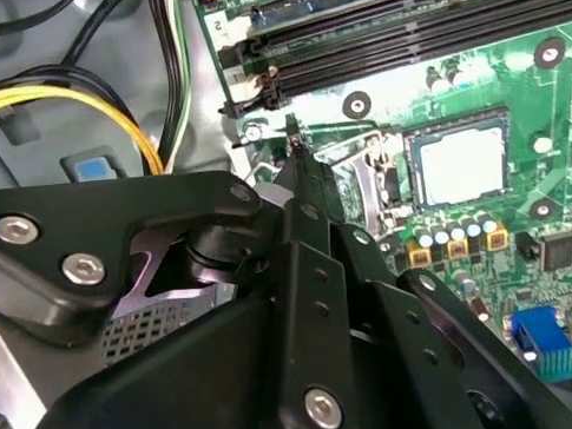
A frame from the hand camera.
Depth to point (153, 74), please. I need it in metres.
Roughly 0.188 m from the viewpoint.

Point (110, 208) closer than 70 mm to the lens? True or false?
false

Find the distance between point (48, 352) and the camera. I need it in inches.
Looks like 2.7 in.

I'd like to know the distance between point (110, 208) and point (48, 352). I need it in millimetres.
29 mm

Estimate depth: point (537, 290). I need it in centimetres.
About 25.3 cm.

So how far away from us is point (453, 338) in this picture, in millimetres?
About 108 mm from the camera.

